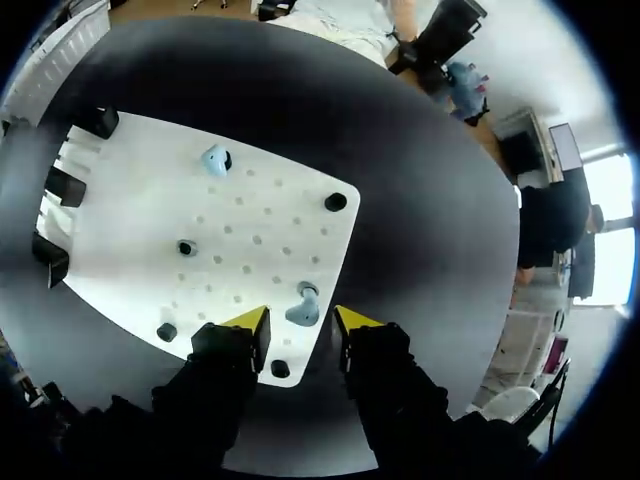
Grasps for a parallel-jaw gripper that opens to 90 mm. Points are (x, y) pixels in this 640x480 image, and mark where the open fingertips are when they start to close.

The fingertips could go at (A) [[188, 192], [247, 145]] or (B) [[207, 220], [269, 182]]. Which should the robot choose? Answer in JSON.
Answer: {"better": "A", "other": "slips"}

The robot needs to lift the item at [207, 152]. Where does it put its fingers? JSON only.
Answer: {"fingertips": [[192, 178], [246, 169]]}

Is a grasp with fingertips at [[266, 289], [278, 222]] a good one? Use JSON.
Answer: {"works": false, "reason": "misses"}

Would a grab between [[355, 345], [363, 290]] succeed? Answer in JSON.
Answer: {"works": false, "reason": "misses"}

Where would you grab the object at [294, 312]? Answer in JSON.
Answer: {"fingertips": [[259, 322], [336, 286]]}

